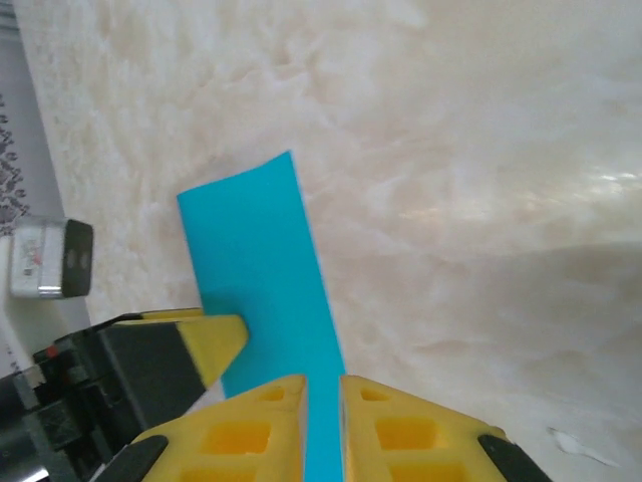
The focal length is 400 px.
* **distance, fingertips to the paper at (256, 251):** 13 cm
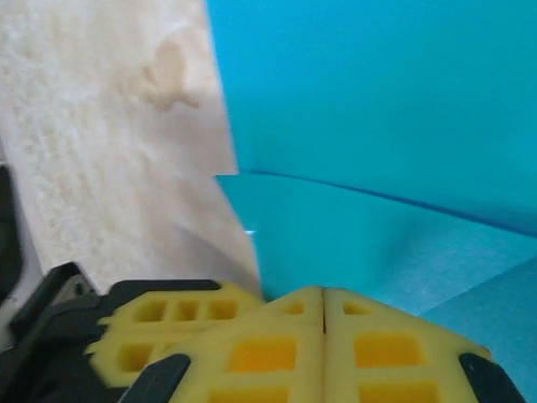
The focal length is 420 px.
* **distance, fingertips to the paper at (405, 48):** 6 cm
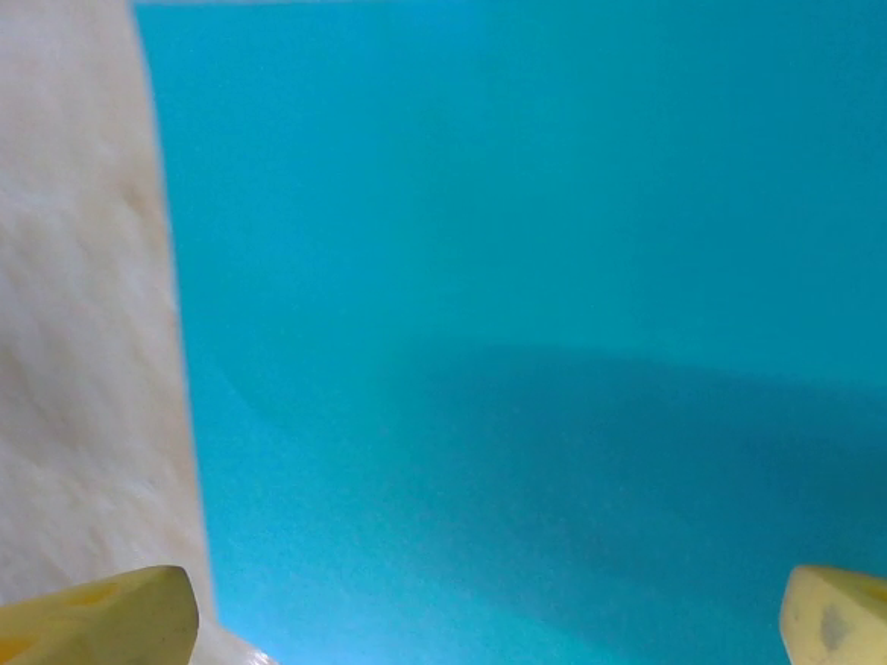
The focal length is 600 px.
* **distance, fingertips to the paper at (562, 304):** 5 cm
